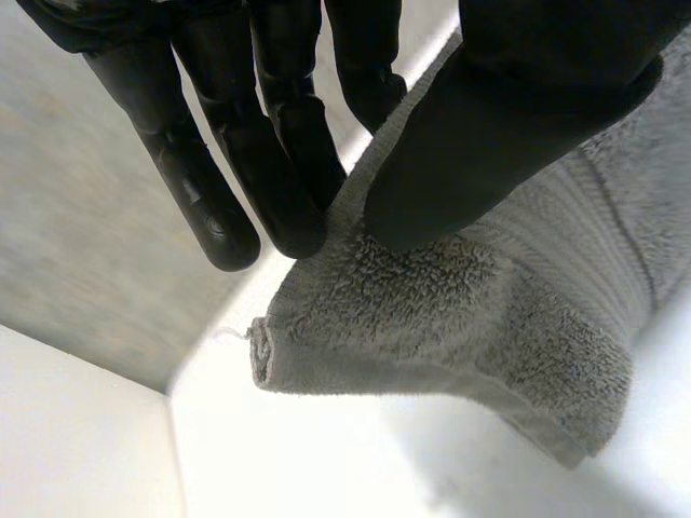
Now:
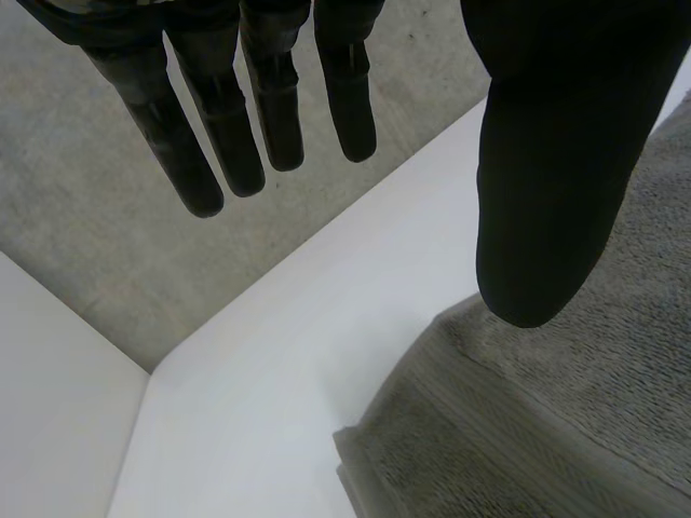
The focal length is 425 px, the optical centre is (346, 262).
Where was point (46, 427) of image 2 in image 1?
[113, 459]
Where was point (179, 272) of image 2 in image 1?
[169, 304]
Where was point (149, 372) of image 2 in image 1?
[163, 393]
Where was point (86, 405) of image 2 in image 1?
[132, 434]
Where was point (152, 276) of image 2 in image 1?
[147, 313]
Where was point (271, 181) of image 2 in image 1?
hidden
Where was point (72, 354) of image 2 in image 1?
[102, 397]
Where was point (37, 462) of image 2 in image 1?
[120, 485]
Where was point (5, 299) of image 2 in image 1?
[32, 368]
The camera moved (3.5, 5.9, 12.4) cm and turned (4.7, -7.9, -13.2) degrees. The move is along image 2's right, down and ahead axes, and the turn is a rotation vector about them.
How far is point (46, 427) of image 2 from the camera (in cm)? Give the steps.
In image 1: (113, 459)
Lens distortion: small
Corrected for the turn = (113, 459) rotated by (-4.7, 7.9, 13.2) degrees = (137, 436)
Disparity in x = 137 - 46 = 91 px
Pixels from centre = 137 - 346 = -209 px
Depth = (focal length * move right - pixels from centre * move ahead) / disparity = (425 * 3.5 - (-209) * 12.4) / 91 = (1487.5 - (-2591.6)) / 91 = 4079.1 / 91 = 44.8 cm
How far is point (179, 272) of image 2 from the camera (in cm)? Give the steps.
In image 1: (169, 304)
Lens distortion: small
Corrected for the turn = (169, 304) rotated by (-4.7, 7.9, 13.2) degrees = (224, 303)
Disparity in x = 224 - 179 = 45 px
Pixels from centre = 224 - 346 = -122 px
Depth = (focal length * move right - pixels from centre * move ahead) / disparity = (425 * 3.5 - (-122) * 12.4) / 45 = (1487.5 - (-1512.8)) / 45 = 3000.3 / 45 = 66.7 cm
